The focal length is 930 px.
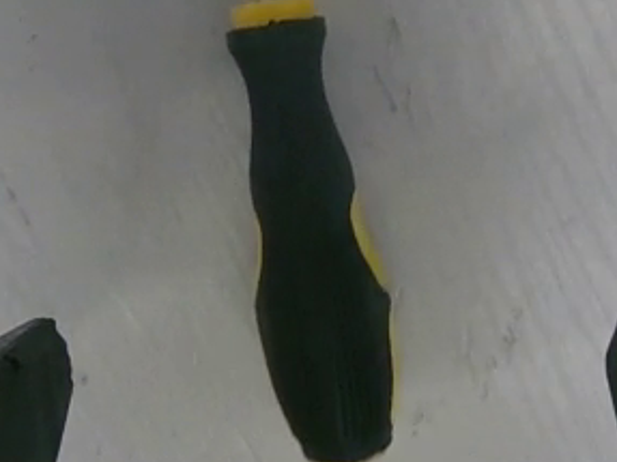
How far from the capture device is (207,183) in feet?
0.704

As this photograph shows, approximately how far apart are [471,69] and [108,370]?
0.113 m

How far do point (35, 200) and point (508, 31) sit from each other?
0.375 feet

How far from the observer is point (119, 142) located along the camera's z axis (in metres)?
0.213

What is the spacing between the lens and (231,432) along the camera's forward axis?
234mm

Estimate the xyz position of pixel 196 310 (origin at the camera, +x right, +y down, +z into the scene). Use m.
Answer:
(-0.026, 0.019, 0.224)

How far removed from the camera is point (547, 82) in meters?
0.204

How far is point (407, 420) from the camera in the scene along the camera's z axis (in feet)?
0.758

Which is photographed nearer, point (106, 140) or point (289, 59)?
point (289, 59)

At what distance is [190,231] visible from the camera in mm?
218

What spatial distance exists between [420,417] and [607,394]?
47mm

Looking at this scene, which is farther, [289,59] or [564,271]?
[564,271]

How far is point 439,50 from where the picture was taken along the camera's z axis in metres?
0.203

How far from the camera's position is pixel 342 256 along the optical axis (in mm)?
202

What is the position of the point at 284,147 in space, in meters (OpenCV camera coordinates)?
(-0.005, -0.018, 0.197)

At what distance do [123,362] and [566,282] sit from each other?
0.109 m

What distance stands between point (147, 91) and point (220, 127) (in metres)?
0.018

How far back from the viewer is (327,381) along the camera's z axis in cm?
20.3

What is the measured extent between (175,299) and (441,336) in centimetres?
6.5

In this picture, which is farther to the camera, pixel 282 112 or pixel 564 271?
pixel 564 271

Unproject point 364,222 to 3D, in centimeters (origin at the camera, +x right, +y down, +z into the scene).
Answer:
(1.3, -0.2, 21.5)
